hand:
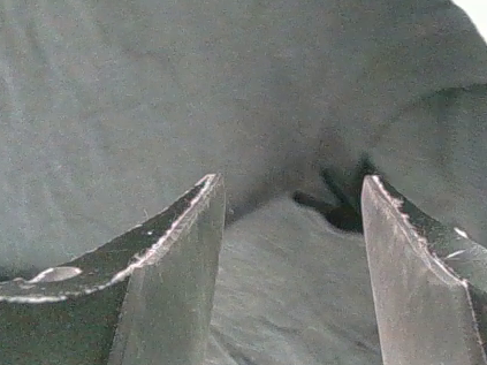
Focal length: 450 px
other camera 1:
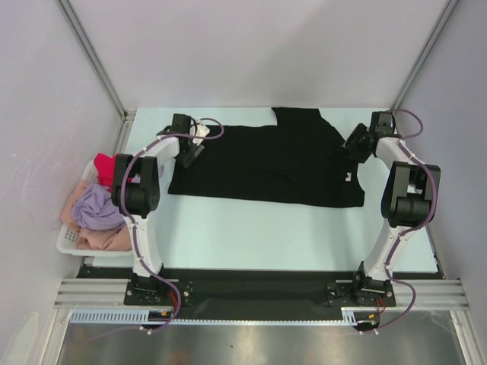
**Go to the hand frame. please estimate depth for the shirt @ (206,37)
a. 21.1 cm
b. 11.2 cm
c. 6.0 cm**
a. 21.1 cm

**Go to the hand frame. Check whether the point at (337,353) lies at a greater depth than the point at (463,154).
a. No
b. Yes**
b. Yes

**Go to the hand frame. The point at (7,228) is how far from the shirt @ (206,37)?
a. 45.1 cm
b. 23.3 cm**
b. 23.3 cm

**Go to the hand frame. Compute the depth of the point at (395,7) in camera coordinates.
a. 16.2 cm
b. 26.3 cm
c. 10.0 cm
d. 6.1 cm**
a. 16.2 cm

